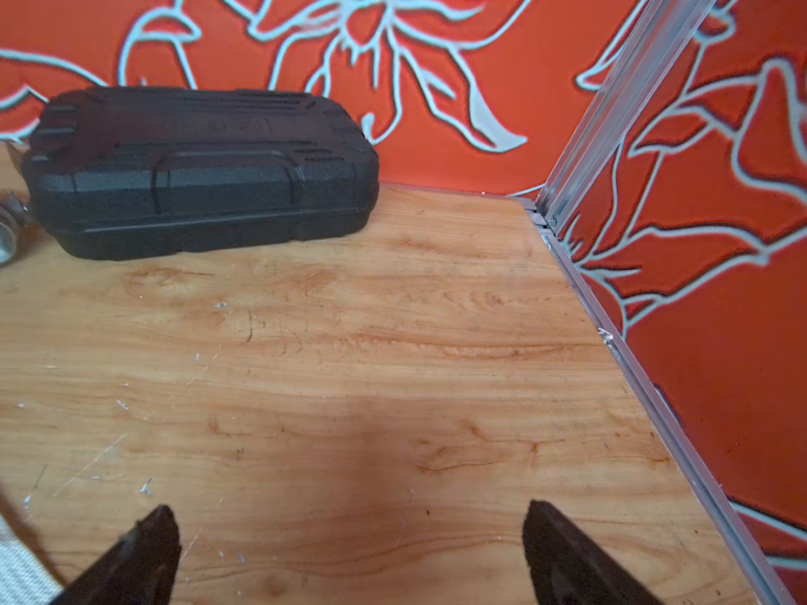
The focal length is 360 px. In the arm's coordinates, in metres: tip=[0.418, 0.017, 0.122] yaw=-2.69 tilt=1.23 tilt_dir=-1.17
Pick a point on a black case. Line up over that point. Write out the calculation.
Black case: pixel (158, 172)
Going straight down, the gripper lands at: (321, 592)
Error right in the picture: about -0.122 m
Error up in the picture: about 0.200 m
Picture right, in the arm's axes = (cos(yaw), sin(yaw)) = (cos(-2.69), sin(-2.69)) = (-0.900, -0.436)
Picture up, in the arm's axes = (-sin(yaw), cos(yaw)) = (0.436, -0.900)
Move = error right * picture right + error up * picture up = -0.122 * (-0.900, -0.436) + 0.200 * (0.436, -0.900) = (0.197, -0.127) m
Goal = tip + move = (0.418, 0.017) + (0.197, -0.127) = (0.615, -0.110) m
Distance to move = sqrt(0.197^2 + (-0.127)^2) = 0.234 m
Lined up before the move (within 0.02 m)? 0.234 >= 0.02, so no
